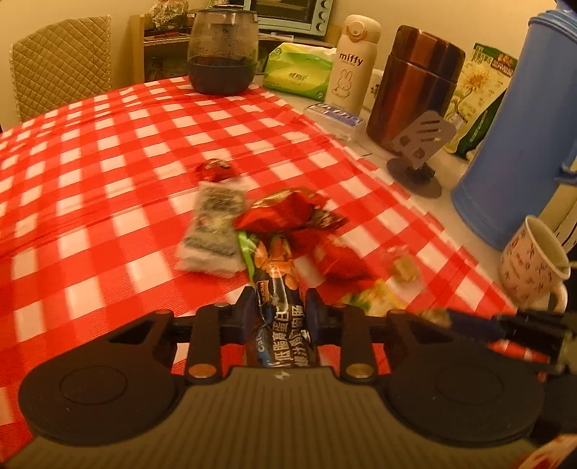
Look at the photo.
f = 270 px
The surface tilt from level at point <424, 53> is 83 degrees.
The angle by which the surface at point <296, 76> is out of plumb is 27 degrees.
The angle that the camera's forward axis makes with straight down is 43 degrees.
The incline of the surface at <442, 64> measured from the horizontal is 84 degrees.
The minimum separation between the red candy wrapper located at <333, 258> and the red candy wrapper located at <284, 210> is 1.7 cm.
